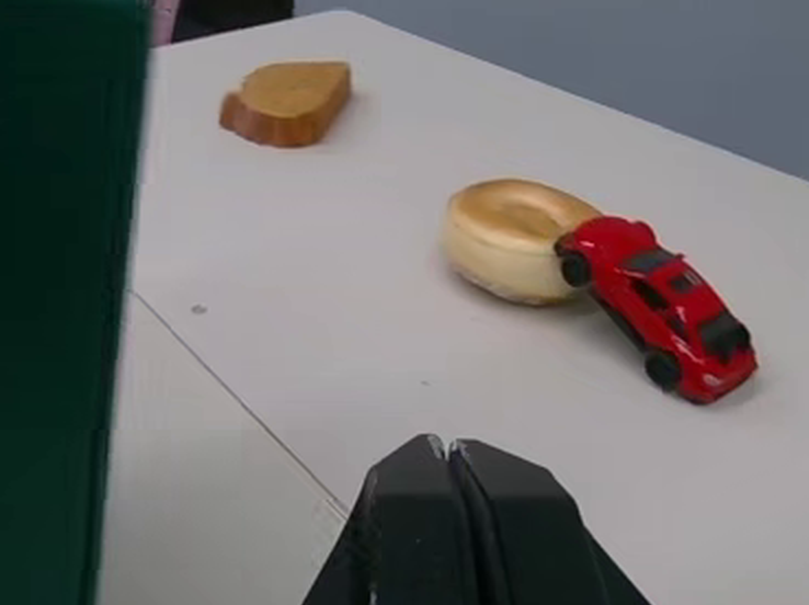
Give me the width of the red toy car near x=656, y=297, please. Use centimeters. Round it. 4
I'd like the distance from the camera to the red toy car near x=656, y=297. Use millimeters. 341
